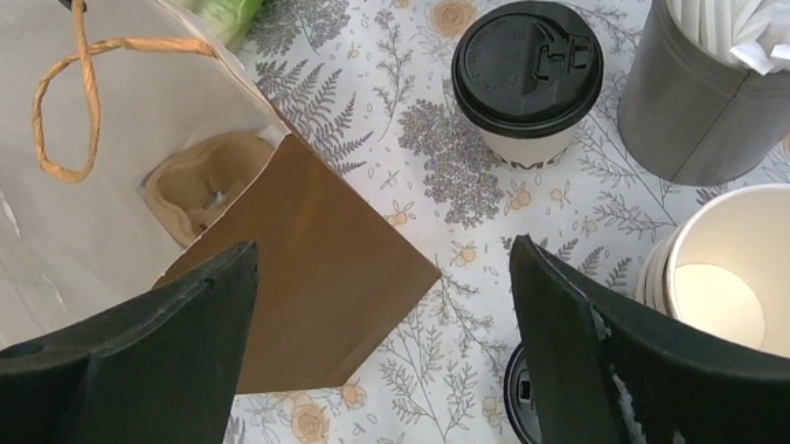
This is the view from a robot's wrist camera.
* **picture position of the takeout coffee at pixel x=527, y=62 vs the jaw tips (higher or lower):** higher
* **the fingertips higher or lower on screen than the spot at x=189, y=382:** higher
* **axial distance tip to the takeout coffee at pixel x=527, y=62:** 6.9 inches
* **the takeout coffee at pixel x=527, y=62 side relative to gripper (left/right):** right
